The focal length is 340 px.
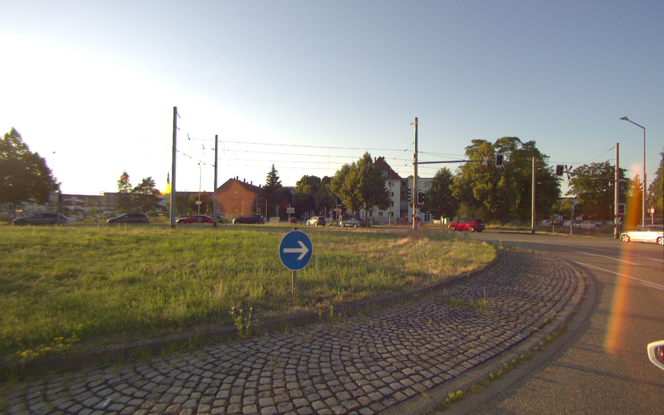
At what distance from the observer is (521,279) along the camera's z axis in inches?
283

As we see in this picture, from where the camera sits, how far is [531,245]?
17.0m

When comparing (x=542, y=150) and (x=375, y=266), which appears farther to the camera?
(x=542, y=150)

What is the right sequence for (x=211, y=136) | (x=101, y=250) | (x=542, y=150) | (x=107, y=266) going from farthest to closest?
(x=542, y=150) → (x=211, y=136) → (x=101, y=250) → (x=107, y=266)

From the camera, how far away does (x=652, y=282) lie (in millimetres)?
7808

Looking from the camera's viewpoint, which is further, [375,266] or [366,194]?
[366,194]

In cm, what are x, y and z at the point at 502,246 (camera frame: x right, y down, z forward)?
(739, 153, 1498)

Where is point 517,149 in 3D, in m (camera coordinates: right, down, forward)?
(27.83, -8.85, 51.64)

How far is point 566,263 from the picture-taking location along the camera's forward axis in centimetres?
1010

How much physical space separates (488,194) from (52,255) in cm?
4463

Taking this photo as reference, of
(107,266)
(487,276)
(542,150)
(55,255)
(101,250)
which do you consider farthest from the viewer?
(542,150)

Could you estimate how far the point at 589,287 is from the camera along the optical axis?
272 inches

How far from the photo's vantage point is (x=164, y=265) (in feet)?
22.6

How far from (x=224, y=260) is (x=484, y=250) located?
8.72m

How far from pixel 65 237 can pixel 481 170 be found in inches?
1749

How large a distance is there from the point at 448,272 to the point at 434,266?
2.11 ft

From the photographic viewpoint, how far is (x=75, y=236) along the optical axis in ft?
38.5

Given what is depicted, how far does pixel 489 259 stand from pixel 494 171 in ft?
128

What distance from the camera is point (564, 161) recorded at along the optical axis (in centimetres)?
3061

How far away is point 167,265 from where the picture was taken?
6899 mm

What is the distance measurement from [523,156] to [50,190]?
68884 millimetres

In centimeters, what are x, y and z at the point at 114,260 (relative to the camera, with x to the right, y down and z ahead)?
(-468, 104, 725)

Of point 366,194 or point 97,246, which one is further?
point 366,194
